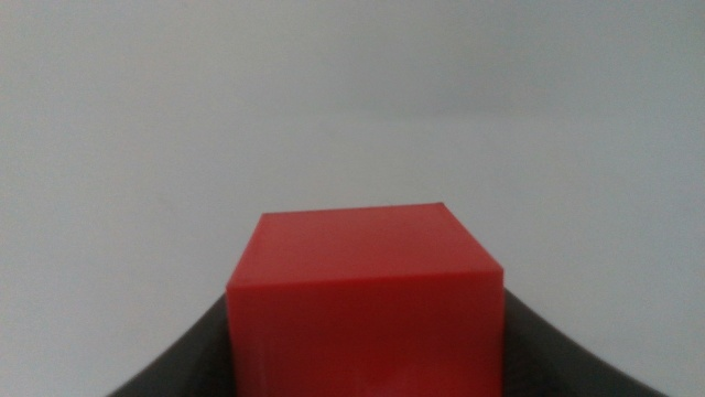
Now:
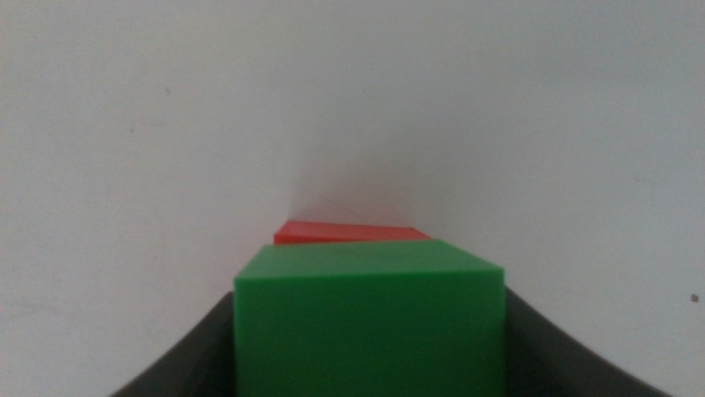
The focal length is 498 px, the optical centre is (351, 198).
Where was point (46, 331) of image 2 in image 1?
[663, 365]
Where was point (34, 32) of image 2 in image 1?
[661, 147]
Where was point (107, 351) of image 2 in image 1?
[700, 375]
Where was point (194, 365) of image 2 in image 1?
on the gripper
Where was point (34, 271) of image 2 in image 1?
[656, 323]
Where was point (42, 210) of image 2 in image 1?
[663, 278]
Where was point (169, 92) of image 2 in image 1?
out of view
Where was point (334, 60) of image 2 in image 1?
out of view
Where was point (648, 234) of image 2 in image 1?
out of view
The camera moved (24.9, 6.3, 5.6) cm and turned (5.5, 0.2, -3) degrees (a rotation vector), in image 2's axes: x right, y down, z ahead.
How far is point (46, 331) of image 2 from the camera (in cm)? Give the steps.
Same point in image 1: (663, 365)
Lens distortion: small
With the camera's turn undone = (663, 365) rotated by (-5.5, -0.2, 3) degrees = (662, 437)
Disparity in x = 662 − 46 = 616 px
Pixels from centre = 662 − 351 = 311 px
Depth = (focal length × move right − pixels from centre × move ahead) ÷ disparity = (498 × 24.9 − 311 × 5.6) ÷ 616 = (12400.2 − 1741.6) ÷ 616 = 10658.6 ÷ 616 = 17.3 cm
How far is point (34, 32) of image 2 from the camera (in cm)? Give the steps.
Same point in image 1: (661, 147)
Lens distortion: small
With the camera's turn undone = (661, 147) rotated by (-5.5, -0.2, 3) degrees = (658, 211)
Disparity in x = 658 − 34 = 624 px
Pixels from centre = 658 − 351 = 307 px
Depth = (focal length × move right − pixels from centre × move ahead) ÷ disparity = (498 × 24.9 − 307 × 5.6) ÷ 624 = (12400.2 − 1719.2) ÷ 624 = 10681 ÷ 624 = 17.1 cm
